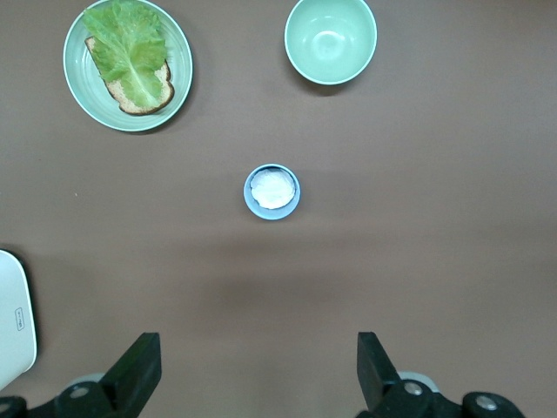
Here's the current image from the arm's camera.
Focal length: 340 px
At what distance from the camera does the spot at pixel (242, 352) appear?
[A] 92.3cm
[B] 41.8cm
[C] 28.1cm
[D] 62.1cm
D
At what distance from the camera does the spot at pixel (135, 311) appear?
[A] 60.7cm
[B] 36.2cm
A
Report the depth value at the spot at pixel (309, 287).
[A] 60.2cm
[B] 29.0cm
A
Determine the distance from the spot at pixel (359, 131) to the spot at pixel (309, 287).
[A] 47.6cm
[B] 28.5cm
B
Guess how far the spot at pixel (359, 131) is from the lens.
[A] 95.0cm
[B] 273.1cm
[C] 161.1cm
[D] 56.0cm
D
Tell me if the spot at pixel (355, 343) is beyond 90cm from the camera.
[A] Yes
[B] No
B
